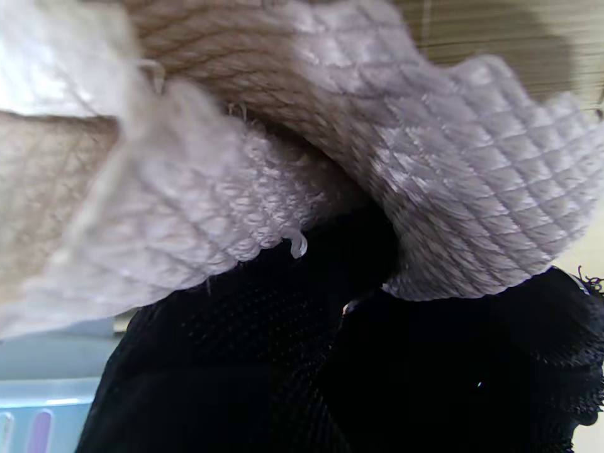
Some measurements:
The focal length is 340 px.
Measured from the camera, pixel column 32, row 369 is 19.6 cm away.
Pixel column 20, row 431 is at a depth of 19.3 cm.
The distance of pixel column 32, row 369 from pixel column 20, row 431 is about 3.4 cm.
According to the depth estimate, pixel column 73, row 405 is 20.3 cm from the camera.
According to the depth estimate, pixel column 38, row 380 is 19.0 cm from the camera.
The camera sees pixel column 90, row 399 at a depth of 19.5 cm.
